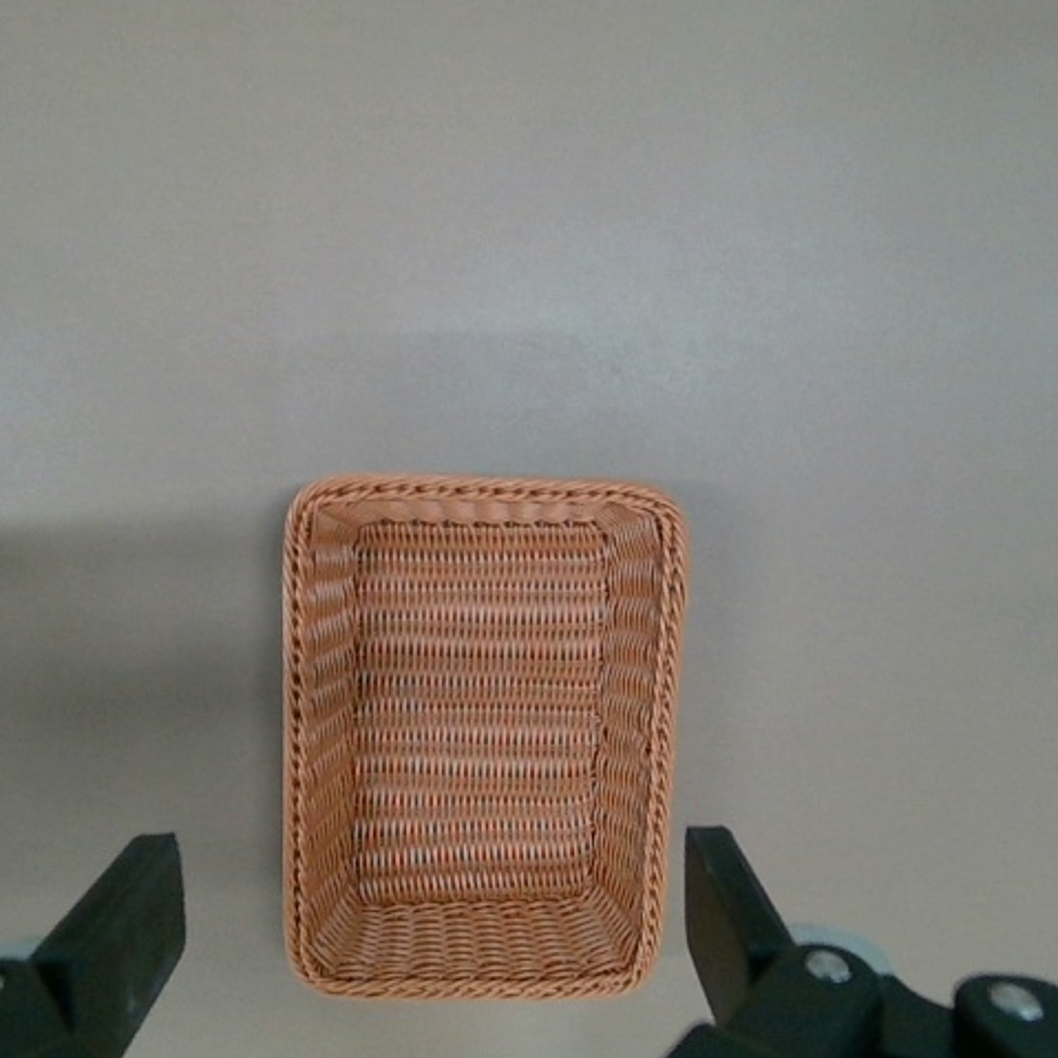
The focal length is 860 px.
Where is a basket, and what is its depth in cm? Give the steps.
Pixel: (482, 628)
Edge pixels: (484, 480), (484, 997)
Size in pixels = 997 - 480 = 517 px
True size ≈ 33.4 cm
Depth = focal length * true size / size in pixels = 860 * 33.4 / 517 = 55.6 cm
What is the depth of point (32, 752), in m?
0.59
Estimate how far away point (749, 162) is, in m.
0.55
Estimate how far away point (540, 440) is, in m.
0.57
